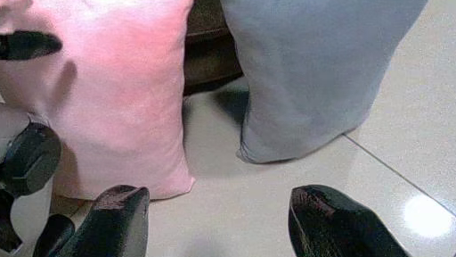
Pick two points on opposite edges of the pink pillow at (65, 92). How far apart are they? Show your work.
Actual size ≈ 21.1 cm
Edge pixels: (2, 94), (182, 90)
Size in the image = sqrt((182 - 2)^2 + (94 - 90)^2) = 180 px
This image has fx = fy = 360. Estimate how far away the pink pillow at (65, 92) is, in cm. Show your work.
Distance from the camera = focal length * actual size / size in the image = 360 * 21.1 / 180 = 42.2 cm
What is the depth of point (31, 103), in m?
0.428
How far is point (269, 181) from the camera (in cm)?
67.5
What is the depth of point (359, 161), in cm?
69.4
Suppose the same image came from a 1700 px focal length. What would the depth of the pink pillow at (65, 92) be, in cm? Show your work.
Distance from the camera = focal length * actual size / size in the image = 1700 * 21.1 / 180 = 199.3 cm
